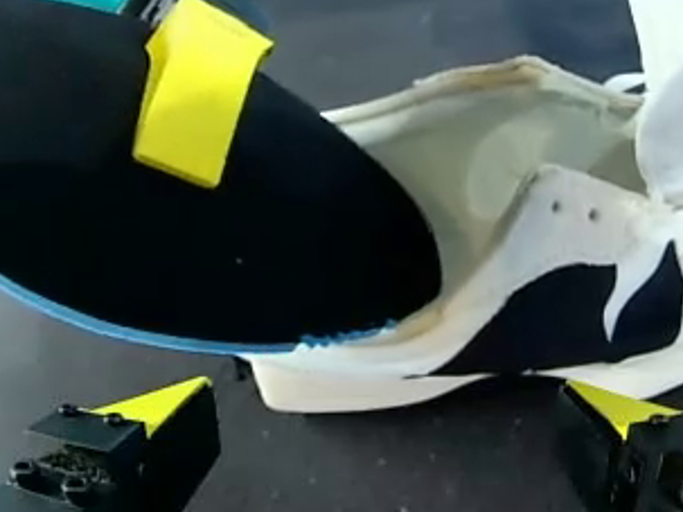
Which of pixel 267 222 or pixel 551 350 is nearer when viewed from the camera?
pixel 267 222

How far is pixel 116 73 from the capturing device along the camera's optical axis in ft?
0.310

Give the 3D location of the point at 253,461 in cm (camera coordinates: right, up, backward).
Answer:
(-4.1, -9.4, -20.2)

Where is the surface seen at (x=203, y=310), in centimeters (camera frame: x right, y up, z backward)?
(-2.7, -1.1, -9.1)

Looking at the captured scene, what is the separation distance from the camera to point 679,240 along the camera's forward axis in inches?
4.66

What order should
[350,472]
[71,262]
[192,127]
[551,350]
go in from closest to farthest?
[71,262] → [192,127] → [551,350] → [350,472]

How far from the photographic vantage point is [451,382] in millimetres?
181

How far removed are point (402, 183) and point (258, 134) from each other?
0.167ft

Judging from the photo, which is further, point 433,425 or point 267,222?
point 433,425

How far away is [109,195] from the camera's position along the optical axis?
0.086 metres

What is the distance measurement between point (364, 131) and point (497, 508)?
15.9 cm

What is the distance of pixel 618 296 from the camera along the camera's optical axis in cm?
12.6

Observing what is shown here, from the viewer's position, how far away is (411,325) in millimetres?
128

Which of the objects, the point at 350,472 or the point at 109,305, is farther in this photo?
the point at 350,472

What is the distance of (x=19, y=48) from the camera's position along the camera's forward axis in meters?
0.078

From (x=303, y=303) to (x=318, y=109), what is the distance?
0.627 feet

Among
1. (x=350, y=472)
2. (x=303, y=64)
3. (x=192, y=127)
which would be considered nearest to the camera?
(x=192, y=127)

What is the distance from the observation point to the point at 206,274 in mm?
95

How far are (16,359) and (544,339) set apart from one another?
0.299 metres

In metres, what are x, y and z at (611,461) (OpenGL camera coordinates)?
(0.050, -0.041, -0.075)

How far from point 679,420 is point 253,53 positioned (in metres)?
0.122

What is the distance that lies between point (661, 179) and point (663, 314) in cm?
5.9

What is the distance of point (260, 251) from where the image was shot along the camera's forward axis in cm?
10.5
